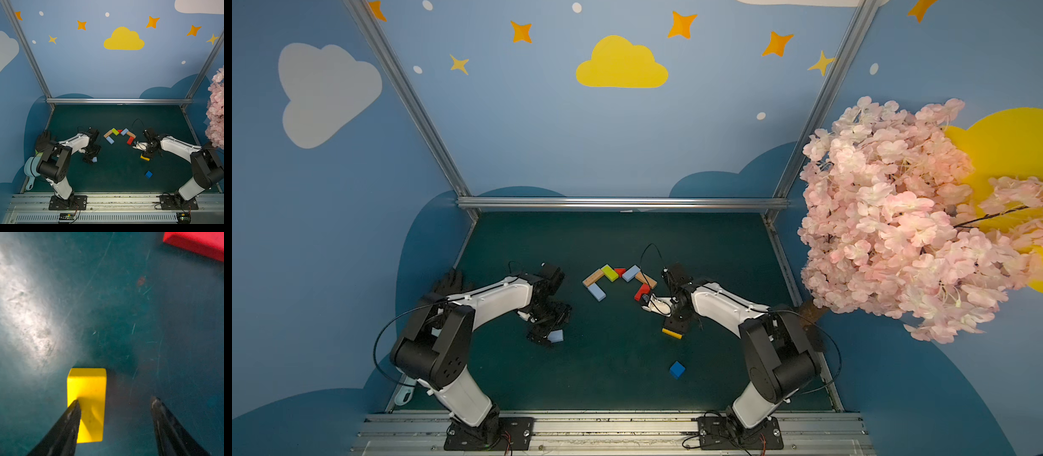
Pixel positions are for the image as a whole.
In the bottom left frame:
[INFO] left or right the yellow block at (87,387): Left.
